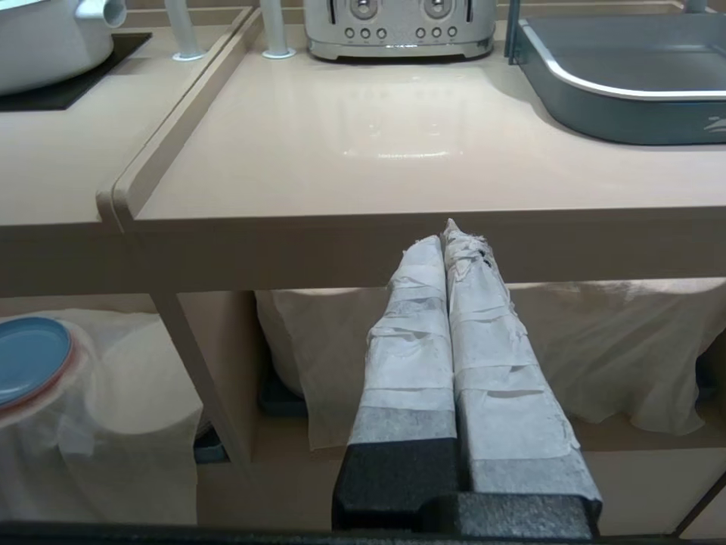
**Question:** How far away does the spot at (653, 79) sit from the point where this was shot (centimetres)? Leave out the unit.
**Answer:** 65.2

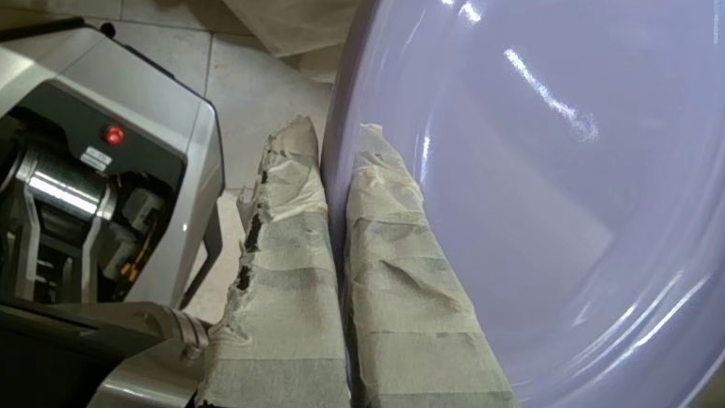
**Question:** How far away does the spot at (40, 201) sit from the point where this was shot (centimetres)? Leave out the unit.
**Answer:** 86.1

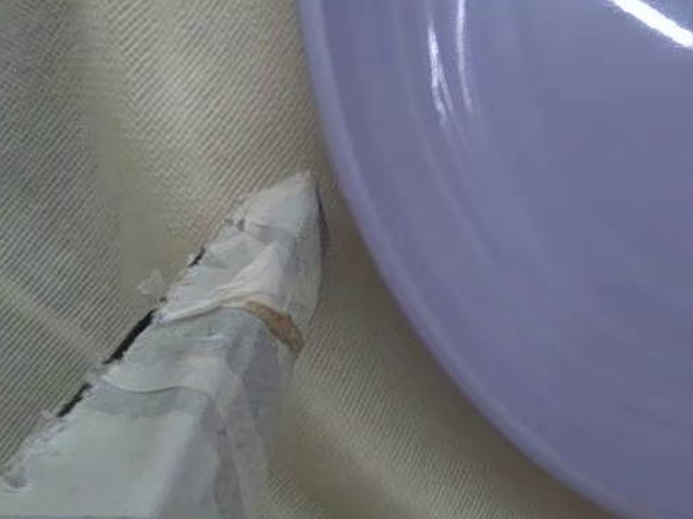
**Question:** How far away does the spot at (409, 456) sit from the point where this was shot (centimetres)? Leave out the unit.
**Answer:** 14.3

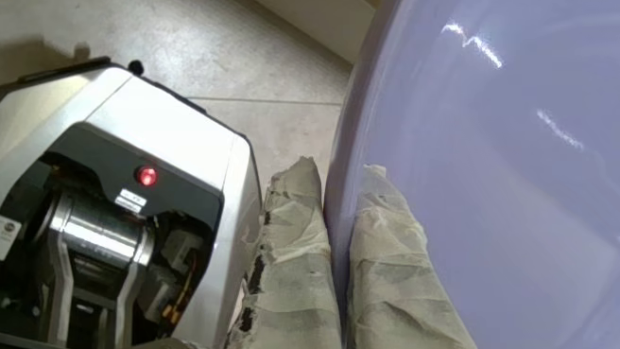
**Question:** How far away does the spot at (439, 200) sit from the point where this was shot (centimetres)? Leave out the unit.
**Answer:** 16.2

